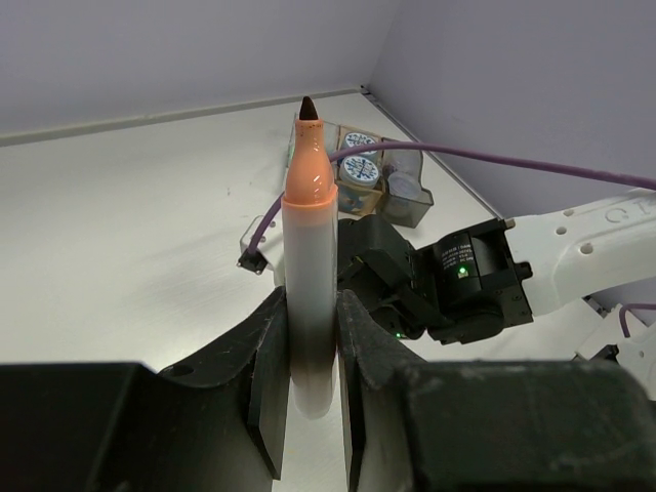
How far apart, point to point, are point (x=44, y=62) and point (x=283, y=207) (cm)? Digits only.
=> 61.7
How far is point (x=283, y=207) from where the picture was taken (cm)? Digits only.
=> 10.8
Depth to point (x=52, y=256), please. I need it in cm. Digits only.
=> 47.0
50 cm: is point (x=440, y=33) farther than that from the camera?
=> yep
